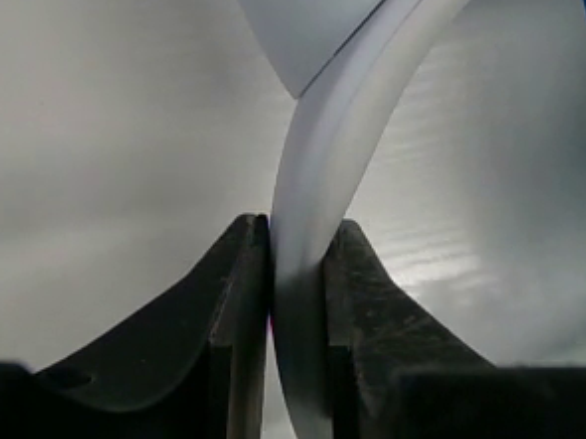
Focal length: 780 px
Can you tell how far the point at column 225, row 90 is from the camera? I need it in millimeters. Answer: The point at column 225, row 90 has a depth from the camera of 195 mm.
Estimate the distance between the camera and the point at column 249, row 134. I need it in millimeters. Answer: The distance between the lens and the point at column 249, row 134 is 199 mm.
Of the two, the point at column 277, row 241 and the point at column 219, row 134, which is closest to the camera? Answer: Measured from the camera, the closer of the point at column 277, row 241 and the point at column 219, row 134 is the point at column 277, row 241.
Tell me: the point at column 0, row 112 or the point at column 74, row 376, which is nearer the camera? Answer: The point at column 0, row 112 and the point at column 74, row 376 differ in depth, and the closer of them is the point at column 74, row 376.
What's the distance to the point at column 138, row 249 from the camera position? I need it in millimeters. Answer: The camera's distance to the point at column 138, row 249 comes out to 203 mm.
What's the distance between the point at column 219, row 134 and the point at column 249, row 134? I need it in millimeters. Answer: The direct distance between the point at column 219, row 134 and the point at column 249, row 134 works out to 8 mm.
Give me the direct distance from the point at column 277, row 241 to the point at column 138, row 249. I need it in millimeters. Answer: The actual distance between the point at column 277, row 241 and the point at column 138, row 249 is close to 87 mm.
